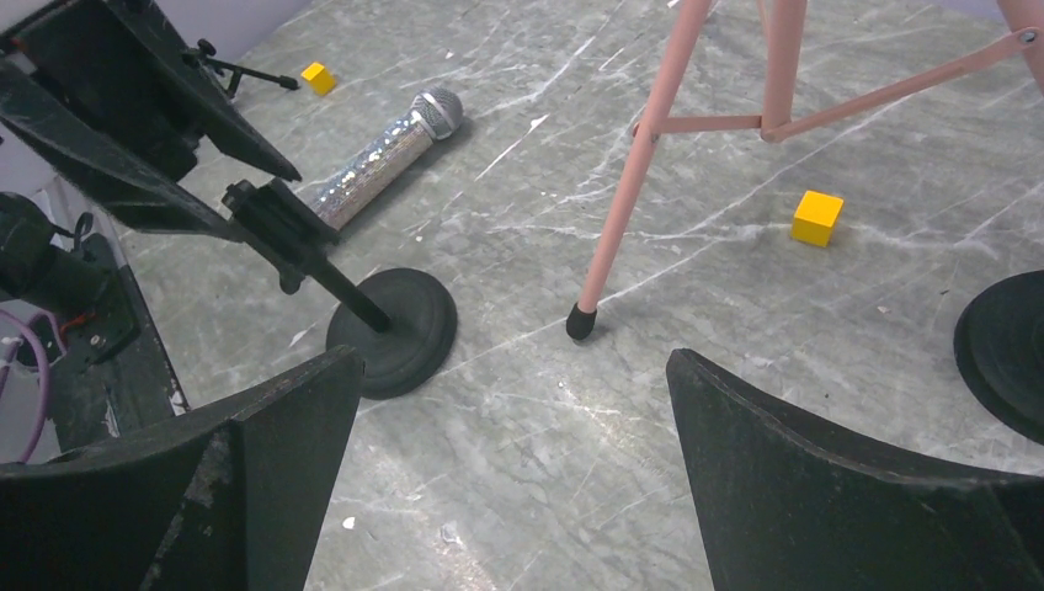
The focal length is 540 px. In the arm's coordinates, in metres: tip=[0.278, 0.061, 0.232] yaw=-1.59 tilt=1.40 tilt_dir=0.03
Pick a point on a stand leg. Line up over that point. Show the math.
Stand leg: at (643, 150)
Spot straight below the gripper: (626, 495)
Error right in the image ≈ 0.041 m
Error up in the image ≈ 0.164 m
Image right, in the arm's axes = (cos(yaw), sin(yaw)) = (cos(-1.59), sin(-1.59)) = (-0.019, -1.000)
Image up, in the arm's axes = (-sin(yaw), cos(yaw)) = (1.000, -0.019)
Move = error right * image right + error up * image up = 0.041 * (-0.019, -1.000) + 0.164 * (1.000, -0.019) = (0.163, -0.044) m
Goal = tip + move = (0.278, 0.061) + (0.163, -0.044) = (0.441, 0.017) m
Distance to move = sqrt(0.163^2 + (-0.044)^2) = 0.169 m
Lined up to begin with (within 0.02 m)? 0.169 >= 0.02, so no
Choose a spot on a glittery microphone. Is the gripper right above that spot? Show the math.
Glittery microphone: at (429, 123)
Spot straight below the gripper: (626, 495)
Error right in the image ≈ -0.157 m
Error up in the image ≈ 0.341 m
Image right, in the arm's axes = (cos(yaw), sin(yaw)) = (cos(-1.59), sin(-1.59)) = (-0.019, -1.000)
Image up, in the arm's axes = (-sin(yaw), cos(yaw)) = (1.000, -0.019)
Move = error right * image right + error up * image up = -0.157 * (-0.019, -1.000) + 0.341 * (1.000, -0.019) = (0.344, 0.151) m
Goal = tip + move = (0.278, 0.061) + (0.344, 0.151) = (0.622, 0.212) m
Distance to move = sqrt(0.344^2 + 0.151^2) = 0.376 m
Lined up (within 0.02 m)? 0.376 >= 0.02, so no
